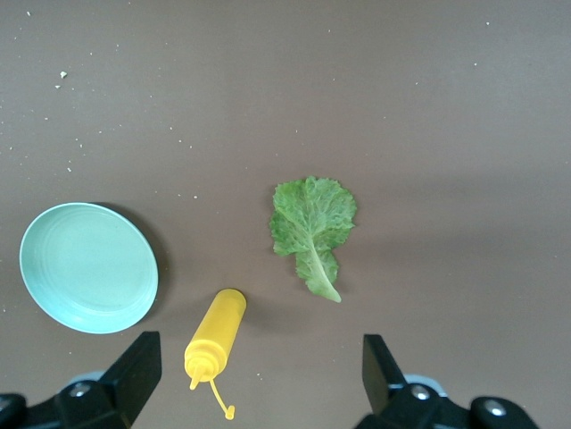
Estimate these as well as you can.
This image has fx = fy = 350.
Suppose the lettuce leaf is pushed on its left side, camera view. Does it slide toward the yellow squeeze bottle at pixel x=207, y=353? no
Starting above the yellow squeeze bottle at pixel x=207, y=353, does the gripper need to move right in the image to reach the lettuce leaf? yes
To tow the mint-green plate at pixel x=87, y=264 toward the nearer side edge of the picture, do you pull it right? no
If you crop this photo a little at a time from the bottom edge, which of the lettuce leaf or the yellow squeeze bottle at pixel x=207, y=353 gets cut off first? the yellow squeeze bottle
